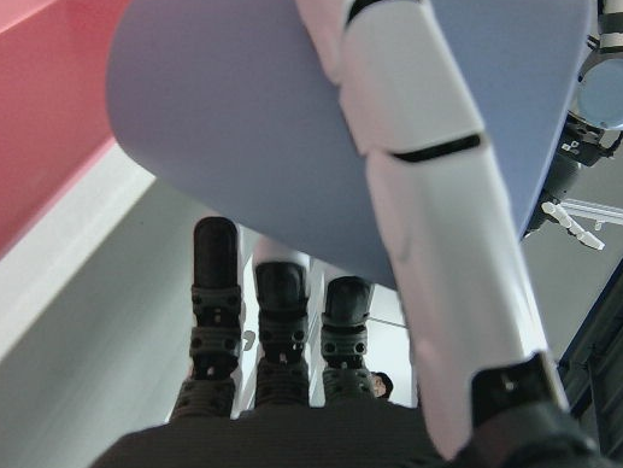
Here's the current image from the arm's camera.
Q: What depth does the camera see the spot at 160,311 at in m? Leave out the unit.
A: 0.597
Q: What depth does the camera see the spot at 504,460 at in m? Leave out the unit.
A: 0.072
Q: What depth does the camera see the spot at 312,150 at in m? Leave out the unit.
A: 0.117
